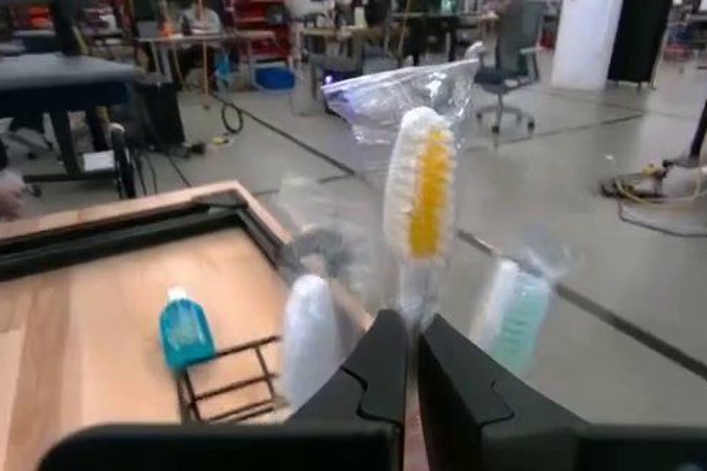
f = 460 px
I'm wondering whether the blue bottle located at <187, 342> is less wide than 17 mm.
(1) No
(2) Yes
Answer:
(1)
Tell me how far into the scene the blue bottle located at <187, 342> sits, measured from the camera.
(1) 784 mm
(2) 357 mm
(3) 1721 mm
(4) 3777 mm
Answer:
(2)
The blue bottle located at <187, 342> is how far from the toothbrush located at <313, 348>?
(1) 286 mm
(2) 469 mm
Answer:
(1)
